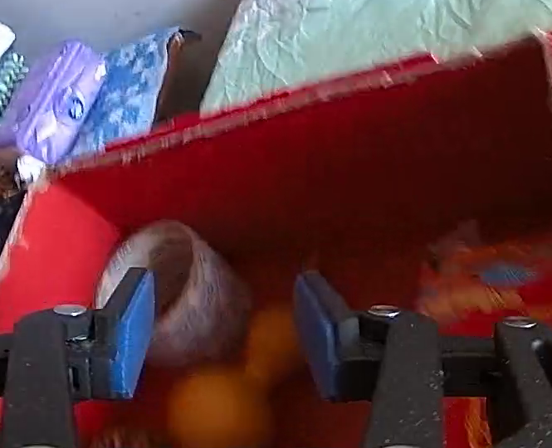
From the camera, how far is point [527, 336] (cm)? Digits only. 9.3
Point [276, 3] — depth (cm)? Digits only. 56.4
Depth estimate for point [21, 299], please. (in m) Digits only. 0.327
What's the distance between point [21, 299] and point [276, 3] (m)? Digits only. 0.375
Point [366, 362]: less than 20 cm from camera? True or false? true
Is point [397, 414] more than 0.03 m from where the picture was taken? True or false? true
